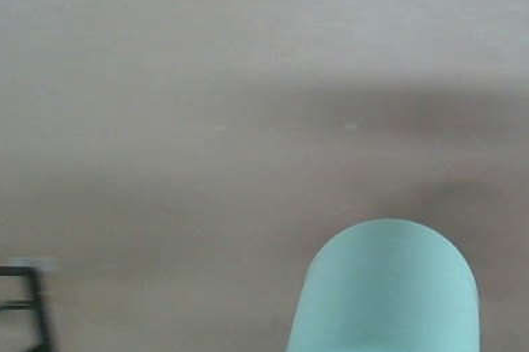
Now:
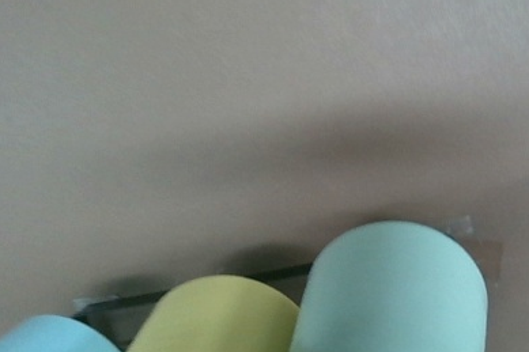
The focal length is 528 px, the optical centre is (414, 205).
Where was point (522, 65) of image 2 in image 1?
[89, 165]
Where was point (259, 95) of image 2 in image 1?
out of view
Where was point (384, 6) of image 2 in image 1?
out of view
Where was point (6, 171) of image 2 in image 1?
out of view
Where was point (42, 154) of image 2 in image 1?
out of view
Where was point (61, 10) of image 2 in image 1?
out of view
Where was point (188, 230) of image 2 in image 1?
out of view
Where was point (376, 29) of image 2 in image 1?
out of view
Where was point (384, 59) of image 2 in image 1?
out of view
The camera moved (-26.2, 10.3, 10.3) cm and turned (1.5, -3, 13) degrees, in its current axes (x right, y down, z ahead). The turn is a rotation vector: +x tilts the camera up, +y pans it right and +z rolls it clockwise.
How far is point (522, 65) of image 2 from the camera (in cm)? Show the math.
In image 1: (89, 165)
Lens distortion: small
With the camera's turn undone = (89, 165) rotated by (-1.5, 3, -13) degrees = (127, 249)
Disparity in x = 127 - 522 = -395 px
Pixels from centre = 127 - 414 = -287 px
Depth = (focal length * move right - pixels from centre * move ahead) / disparity = (528 * (-26.2) - (-287) * 10.3) / (-395) = (-13833.6 - (-2956.1)) / (-395) = -10877.5 / (-395) = 27.5 cm
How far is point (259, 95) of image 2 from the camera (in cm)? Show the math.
In image 1: out of view, so can't triangulate
Depth: about 27.7 cm
